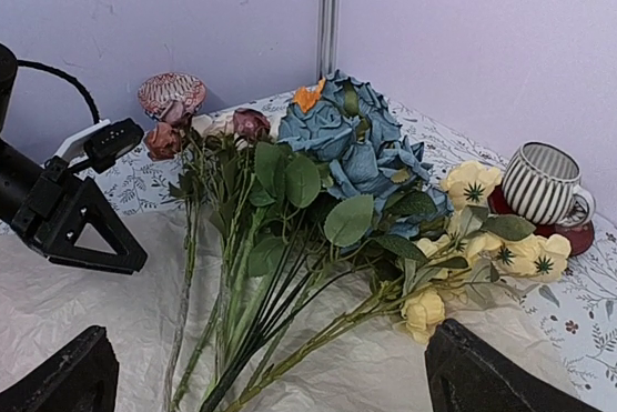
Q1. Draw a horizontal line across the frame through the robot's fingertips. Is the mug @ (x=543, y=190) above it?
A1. yes

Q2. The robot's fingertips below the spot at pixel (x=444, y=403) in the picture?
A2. no

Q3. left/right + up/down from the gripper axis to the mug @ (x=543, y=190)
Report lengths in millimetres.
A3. 309 millimetres right; 94 millimetres down

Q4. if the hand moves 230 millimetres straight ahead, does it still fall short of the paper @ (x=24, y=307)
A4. no

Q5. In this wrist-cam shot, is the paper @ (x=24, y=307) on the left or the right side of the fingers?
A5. left

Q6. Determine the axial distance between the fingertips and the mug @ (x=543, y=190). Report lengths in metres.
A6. about 0.232 metres

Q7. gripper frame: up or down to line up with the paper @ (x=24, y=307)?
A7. down

